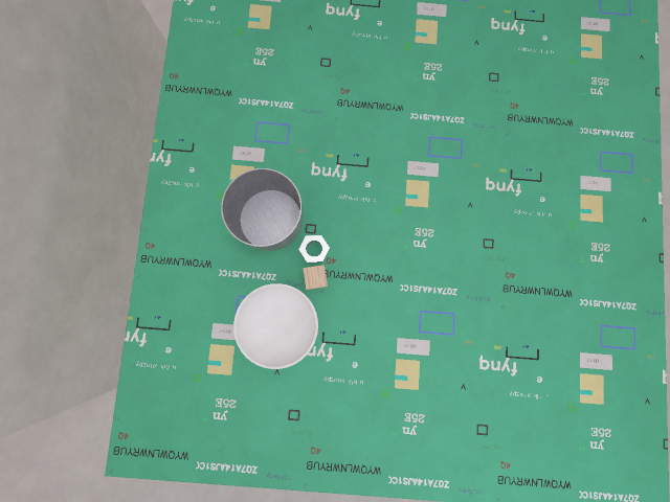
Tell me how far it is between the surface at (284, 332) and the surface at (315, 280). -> 9.0 centimeters
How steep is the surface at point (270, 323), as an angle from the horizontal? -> 0°
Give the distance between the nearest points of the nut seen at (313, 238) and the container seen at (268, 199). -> 1.1 centimeters
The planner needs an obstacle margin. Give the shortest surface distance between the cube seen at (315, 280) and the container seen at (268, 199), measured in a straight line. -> 4.0 centimeters
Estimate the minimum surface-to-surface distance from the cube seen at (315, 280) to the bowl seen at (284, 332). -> 0.7 centimeters
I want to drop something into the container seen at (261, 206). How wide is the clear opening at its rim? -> 10.0 centimeters
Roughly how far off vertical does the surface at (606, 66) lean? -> 90°
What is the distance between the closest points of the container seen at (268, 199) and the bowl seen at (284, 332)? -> 4.7 centimeters
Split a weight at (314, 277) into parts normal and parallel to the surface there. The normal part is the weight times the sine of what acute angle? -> 90°
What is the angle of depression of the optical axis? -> 83°
